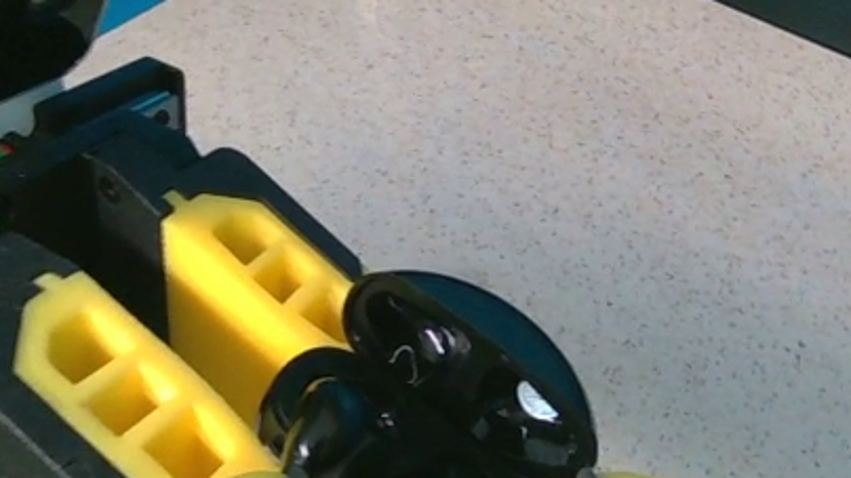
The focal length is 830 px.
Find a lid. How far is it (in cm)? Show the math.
Pixel: (451, 340)
Edge pixels: (370, 276), (594, 457)
Span in the image = sqrt((594 - 370)^2 + (457 - 276)^2) = 288 px
True span ≈ 4.5 cm
Distance = focal length * true span / span in the image = 830 * 4.5 / 288 = 13.0 cm
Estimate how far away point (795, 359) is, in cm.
46.6
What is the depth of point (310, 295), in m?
0.15
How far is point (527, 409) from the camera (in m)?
0.13
